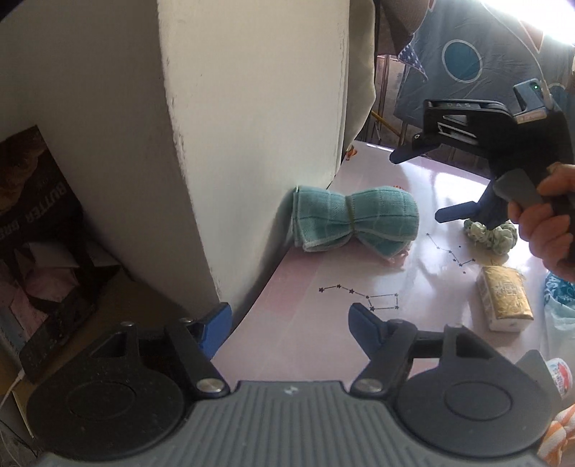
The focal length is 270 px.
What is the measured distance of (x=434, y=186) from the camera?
15.57 inches

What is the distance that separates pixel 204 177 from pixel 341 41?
0.264 m

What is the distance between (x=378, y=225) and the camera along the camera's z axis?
27.9 centimetres

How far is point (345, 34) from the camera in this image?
261 millimetres

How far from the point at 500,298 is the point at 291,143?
0.264 meters

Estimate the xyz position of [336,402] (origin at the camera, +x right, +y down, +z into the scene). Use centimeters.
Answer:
(1.1, 3.7, 5.4)

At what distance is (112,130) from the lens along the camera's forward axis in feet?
0.467

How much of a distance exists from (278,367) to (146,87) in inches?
8.36

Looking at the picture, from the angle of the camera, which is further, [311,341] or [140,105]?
[311,341]

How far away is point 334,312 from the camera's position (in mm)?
242

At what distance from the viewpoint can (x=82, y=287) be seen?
0.303 m

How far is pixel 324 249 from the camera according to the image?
0.975 ft

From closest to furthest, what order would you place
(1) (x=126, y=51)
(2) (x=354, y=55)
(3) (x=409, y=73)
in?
(1) (x=126, y=51) < (2) (x=354, y=55) < (3) (x=409, y=73)

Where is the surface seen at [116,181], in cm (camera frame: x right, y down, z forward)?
(-14.5, -5.3, 18.4)

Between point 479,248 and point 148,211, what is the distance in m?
0.381

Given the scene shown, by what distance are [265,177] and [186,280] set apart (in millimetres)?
117

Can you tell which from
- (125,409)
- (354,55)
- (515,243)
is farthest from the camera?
(354,55)

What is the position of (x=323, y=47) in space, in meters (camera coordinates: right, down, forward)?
(0.035, -0.211, 0.228)

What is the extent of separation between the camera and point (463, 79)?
885 mm

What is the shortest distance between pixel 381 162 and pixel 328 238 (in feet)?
0.811

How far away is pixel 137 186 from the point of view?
0.170 metres

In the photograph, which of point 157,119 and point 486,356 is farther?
point 157,119

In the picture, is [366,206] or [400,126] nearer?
[366,206]
